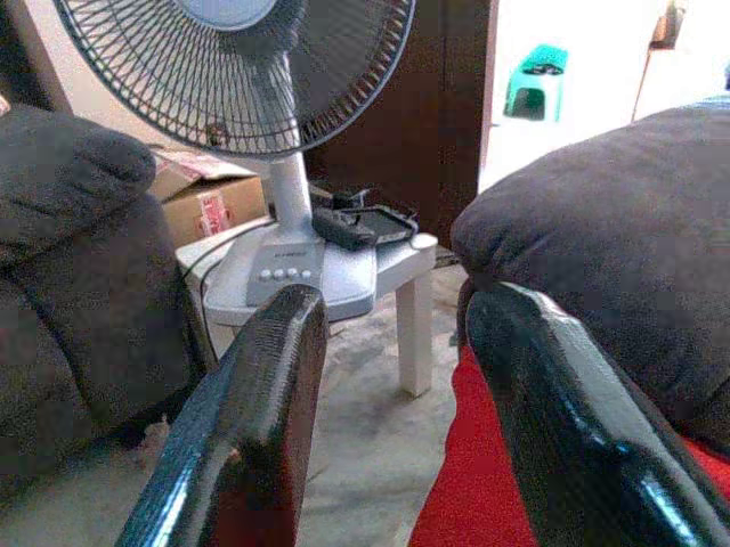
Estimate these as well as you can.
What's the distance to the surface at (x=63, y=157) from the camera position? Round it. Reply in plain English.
Its depth is about 64 centimeters.
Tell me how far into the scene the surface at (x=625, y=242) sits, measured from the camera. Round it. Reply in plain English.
That's 33 centimeters.
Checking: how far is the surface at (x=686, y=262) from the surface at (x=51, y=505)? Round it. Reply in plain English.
approx 102 centimeters
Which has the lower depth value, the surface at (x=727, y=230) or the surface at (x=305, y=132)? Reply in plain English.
The surface at (x=727, y=230) is closest.
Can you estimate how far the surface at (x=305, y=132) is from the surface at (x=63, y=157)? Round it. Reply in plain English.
It comes to 38 centimeters.
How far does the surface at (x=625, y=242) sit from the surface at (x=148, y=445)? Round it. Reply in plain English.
approx 88 centimeters
